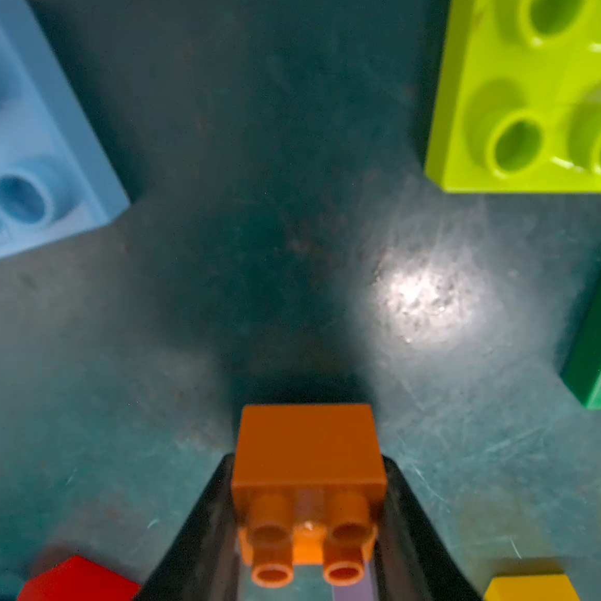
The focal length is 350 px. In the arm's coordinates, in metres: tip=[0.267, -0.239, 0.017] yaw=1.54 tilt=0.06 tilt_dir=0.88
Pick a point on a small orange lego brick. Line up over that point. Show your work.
Small orange lego brick: at (310, 481)
Going straight down, the gripper lands at: (310, 478)
Error right in the image: about -0.001 m
Error up in the image: about 0.019 m
Image right, in the arm's axes = (cos(yaw), sin(yaw)) = (cos(1.54), sin(1.54)) = (0.031, 1.000)
Image up, in the arm's axes = (-sin(yaw), cos(yaw)) = (-1.000, 0.031)
Move = error right * image right + error up * image up = -0.001 * (0.031, 1.000) + 0.019 * (-1.000, 0.031) = (-0.019, 0.000) m
Target = tip + move = (0.267, -0.239) + (-0.019, 0.000) = (0.248, -0.239) m
Length of the move = sqrt((-0.019)^2 + 0.000^2) = 0.019 m
Already lined up (within 0.02 m)? 0.019 < 0.02, so yes
